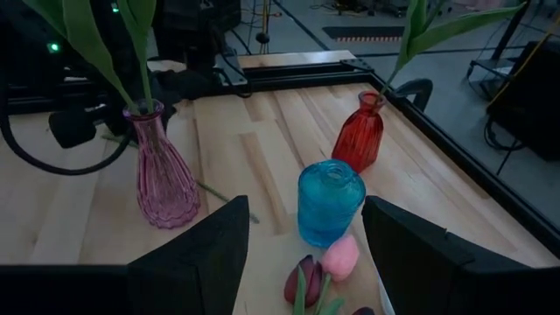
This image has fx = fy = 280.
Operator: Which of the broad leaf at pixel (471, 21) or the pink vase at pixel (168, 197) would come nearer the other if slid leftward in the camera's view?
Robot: the broad leaf
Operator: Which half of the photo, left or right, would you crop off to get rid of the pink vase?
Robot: left
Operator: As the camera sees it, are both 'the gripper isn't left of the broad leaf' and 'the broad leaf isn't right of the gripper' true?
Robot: no
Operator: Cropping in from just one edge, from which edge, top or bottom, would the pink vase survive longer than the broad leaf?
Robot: top
